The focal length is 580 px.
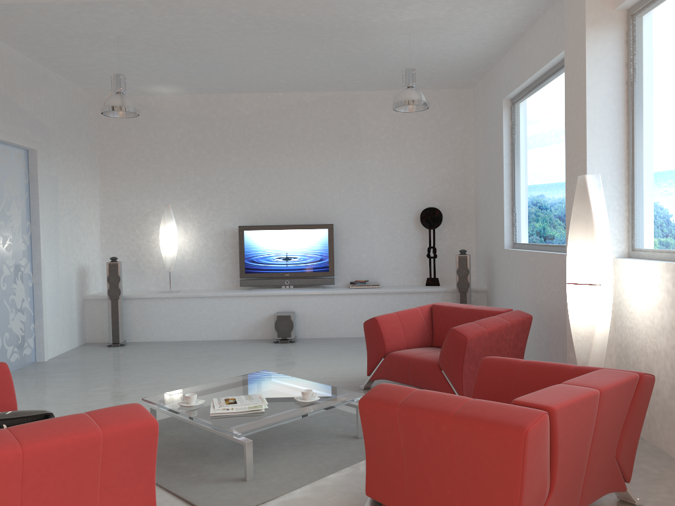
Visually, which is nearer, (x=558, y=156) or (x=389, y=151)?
(x=558, y=156)

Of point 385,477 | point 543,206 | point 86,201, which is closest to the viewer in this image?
point 385,477

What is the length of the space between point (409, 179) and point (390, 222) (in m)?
0.68

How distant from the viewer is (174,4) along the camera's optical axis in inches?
205

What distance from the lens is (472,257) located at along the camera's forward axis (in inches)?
339

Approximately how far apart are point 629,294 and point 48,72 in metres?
6.79

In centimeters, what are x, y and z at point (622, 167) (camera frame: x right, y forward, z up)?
(209, 429, 63)

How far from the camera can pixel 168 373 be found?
6.10 meters

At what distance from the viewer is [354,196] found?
8.57m

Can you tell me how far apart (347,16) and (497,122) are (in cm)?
263

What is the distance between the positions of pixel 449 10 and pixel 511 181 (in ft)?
7.81

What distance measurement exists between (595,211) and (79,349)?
21.1 ft

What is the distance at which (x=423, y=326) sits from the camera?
542 cm

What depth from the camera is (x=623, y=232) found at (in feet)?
14.1

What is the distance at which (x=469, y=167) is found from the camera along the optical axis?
856cm

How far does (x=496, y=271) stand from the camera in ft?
24.6

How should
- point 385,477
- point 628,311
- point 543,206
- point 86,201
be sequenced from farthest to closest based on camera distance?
point 86,201, point 543,206, point 628,311, point 385,477

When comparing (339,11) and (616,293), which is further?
(339,11)

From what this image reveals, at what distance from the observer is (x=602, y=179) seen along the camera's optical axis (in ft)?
14.1

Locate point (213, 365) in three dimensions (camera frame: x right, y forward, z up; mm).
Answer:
(-1359, 6425, -1243)

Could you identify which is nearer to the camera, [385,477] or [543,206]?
[385,477]

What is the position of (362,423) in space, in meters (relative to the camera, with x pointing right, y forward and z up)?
(0.12, 2.82, -0.83)

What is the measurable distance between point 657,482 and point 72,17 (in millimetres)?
5937
